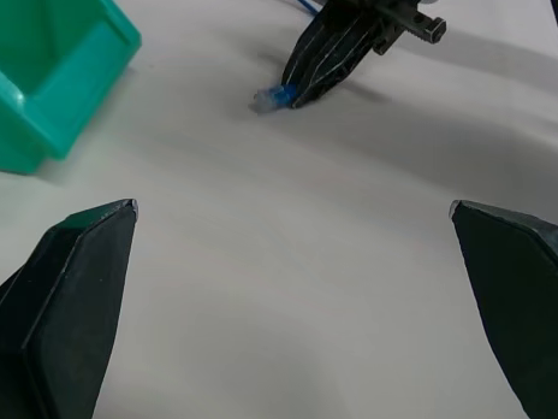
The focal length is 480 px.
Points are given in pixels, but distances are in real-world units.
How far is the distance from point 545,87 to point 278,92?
0.221 meters

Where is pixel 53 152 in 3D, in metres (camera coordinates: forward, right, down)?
(0.203, -0.099, -0.025)

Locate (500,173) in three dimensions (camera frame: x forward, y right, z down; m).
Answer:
(0.281, 0.129, -0.021)

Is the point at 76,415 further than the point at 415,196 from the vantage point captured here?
No

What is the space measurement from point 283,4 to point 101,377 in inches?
15.68

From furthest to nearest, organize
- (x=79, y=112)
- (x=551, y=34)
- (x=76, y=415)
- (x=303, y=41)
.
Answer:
(x=551, y=34)
(x=303, y=41)
(x=79, y=112)
(x=76, y=415)

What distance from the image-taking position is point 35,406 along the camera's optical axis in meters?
0.062

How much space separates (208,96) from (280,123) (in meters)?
0.050

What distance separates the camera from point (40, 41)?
278 mm

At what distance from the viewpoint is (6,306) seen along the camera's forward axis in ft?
0.203

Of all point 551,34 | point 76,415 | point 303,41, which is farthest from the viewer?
point 551,34

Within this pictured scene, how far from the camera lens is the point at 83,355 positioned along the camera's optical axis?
71 mm

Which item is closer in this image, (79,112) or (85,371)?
(85,371)

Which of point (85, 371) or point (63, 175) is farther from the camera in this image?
point (63, 175)

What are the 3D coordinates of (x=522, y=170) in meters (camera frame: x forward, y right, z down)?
(0.287, 0.145, -0.023)

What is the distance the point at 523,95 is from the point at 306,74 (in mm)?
174

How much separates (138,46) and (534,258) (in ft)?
0.853

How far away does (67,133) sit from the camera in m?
0.209

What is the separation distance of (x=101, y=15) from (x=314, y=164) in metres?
0.150

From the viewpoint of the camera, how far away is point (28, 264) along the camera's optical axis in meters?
0.068

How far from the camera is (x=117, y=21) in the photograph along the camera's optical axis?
0.873 feet

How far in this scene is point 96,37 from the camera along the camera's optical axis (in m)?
0.247

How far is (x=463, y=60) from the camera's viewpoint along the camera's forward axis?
0.387m
